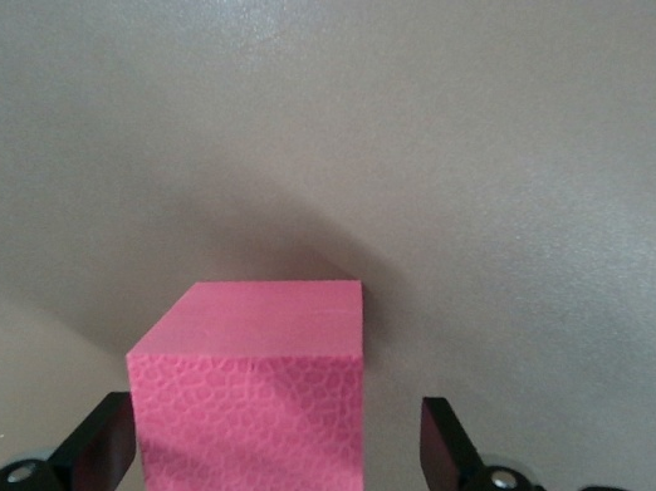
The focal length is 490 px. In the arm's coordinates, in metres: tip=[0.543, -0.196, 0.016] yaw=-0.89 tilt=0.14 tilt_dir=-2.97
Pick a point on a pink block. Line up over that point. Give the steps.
Pink block: pixel (245, 376)
Going straight down, the gripper lands at: (278, 420)
Error right in the image ≈ -0.002 m
Error up in the image ≈ 0.039 m
Image right, in the arm's axes = (cos(yaw), sin(yaw)) = (cos(-0.89), sin(-0.89)) = (0.629, -0.777)
Image up, in the arm's axes = (-sin(yaw), cos(yaw)) = (0.777, 0.629)
Move = error right × image right + error up × image up = -0.002 × (0.629, -0.777) + 0.039 × (0.777, 0.629) = (0.029, 0.026) m
New position = tip + move = (0.543, -0.196) + (0.029, 0.026) = (0.572, -0.170) m
Length of the move = √(0.029² + 0.026²) = 0.039 m
Lined up already (within 0.02 m)? 0.039 ≥ 0.02, so no
